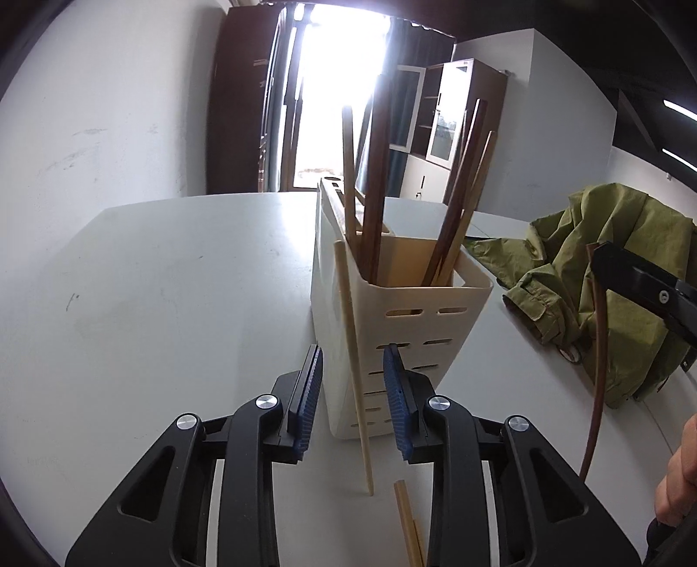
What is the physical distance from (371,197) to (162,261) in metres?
0.42

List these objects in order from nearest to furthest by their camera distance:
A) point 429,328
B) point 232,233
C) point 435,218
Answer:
point 429,328 → point 232,233 → point 435,218

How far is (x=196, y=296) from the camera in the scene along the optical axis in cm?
32.9

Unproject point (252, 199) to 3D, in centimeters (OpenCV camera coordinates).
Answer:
(-27.4, -24.2, 66.7)

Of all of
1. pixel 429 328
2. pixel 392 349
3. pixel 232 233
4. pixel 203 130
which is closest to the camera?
pixel 392 349

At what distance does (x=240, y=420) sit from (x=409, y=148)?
3.13 metres

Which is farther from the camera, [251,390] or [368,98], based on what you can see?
[368,98]

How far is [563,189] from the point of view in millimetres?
1972

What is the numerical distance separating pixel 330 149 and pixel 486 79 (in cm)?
198.3

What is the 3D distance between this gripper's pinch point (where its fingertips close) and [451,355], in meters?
0.07

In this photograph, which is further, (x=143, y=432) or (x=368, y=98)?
(x=368, y=98)

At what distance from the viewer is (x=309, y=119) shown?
104.87 inches

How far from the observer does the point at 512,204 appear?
79.41 inches

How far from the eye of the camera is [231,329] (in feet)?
0.97

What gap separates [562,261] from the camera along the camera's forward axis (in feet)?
1.36

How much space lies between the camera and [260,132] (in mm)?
1711

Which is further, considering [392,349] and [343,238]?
[343,238]

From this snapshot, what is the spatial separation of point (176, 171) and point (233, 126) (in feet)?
2.31

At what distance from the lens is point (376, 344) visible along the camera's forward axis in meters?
0.14

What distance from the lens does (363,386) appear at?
0.519 feet

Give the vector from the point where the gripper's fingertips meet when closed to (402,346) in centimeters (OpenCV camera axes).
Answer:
(2.7, -0.3, 1.2)

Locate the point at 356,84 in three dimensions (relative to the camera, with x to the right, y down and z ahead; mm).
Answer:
(39, -2365, 2452)

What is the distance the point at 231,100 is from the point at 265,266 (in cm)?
189.8

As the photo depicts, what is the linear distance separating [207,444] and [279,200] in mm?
700

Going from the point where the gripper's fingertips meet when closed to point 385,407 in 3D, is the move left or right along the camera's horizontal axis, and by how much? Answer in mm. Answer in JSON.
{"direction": "right", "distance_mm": 24}

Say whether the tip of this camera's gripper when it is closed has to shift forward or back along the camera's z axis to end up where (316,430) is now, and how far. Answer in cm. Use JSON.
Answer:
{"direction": "forward", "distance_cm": 8.4}

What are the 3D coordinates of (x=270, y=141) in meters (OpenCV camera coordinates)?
(-0.902, -1.620, 2.533)
